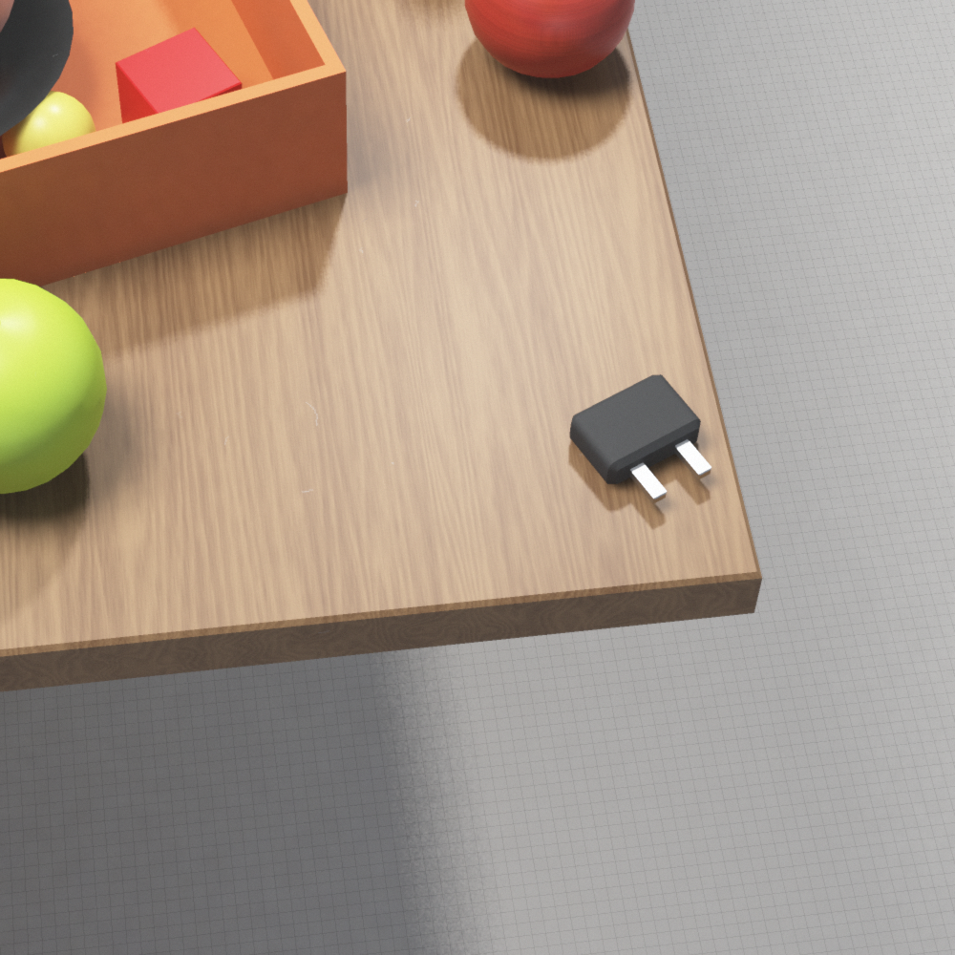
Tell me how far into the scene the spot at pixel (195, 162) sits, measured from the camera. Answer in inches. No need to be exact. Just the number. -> 41
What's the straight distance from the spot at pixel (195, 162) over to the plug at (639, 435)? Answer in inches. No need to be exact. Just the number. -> 8
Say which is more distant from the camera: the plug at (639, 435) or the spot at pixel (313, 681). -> spot at pixel (313, 681)
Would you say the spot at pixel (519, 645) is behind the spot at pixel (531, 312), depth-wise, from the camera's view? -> Yes.
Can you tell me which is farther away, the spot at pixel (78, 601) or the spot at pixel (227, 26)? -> spot at pixel (227, 26)
